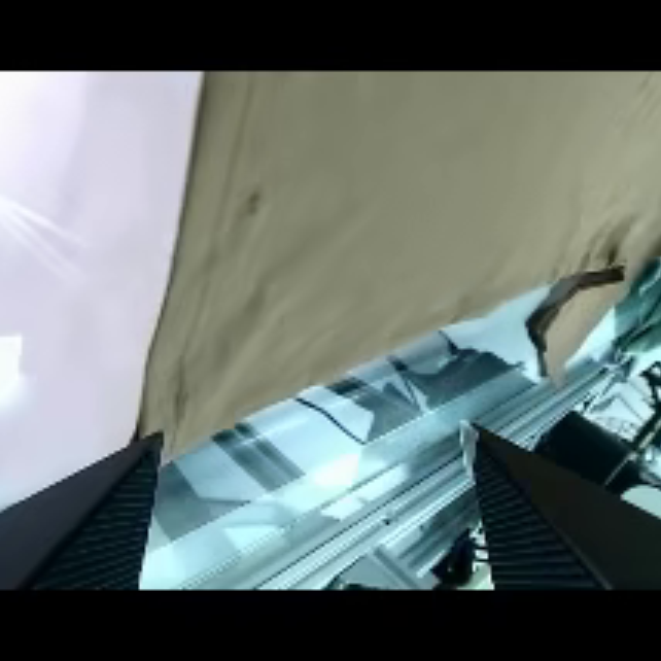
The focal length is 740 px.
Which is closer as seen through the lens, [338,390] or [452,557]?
[338,390]

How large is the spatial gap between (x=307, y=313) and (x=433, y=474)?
0.296m

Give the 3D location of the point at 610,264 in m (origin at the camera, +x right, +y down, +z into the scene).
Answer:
(0.221, -0.053, 0.594)

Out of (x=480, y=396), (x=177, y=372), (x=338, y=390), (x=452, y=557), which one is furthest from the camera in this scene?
(x=452, y=557)

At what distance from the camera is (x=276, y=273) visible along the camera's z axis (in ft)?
0.859

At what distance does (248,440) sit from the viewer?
1.051ft

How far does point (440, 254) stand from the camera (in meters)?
0.356

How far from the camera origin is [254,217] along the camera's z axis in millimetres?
235

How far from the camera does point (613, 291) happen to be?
64.8cm

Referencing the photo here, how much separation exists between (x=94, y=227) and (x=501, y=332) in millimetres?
356

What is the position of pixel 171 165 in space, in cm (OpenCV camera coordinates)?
(-4.2, -4.4, 19.7)

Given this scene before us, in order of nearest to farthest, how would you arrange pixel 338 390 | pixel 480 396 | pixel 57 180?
pixel 57 180
pixel 338 390
pixel 480 396

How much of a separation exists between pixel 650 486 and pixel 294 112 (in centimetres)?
61.3

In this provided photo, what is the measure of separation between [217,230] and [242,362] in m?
0.068

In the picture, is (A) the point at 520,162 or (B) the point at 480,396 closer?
(A) the point at 520,162

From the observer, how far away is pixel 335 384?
35.1 cm

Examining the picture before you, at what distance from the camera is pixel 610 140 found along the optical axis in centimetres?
43.2

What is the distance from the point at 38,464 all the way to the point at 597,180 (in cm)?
36.8

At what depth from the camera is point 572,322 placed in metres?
0.613

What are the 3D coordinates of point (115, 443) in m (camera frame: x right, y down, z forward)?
(-0.073, 0.038, 0.249)

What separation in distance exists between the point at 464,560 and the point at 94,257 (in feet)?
2.084

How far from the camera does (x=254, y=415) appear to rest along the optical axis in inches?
12.29
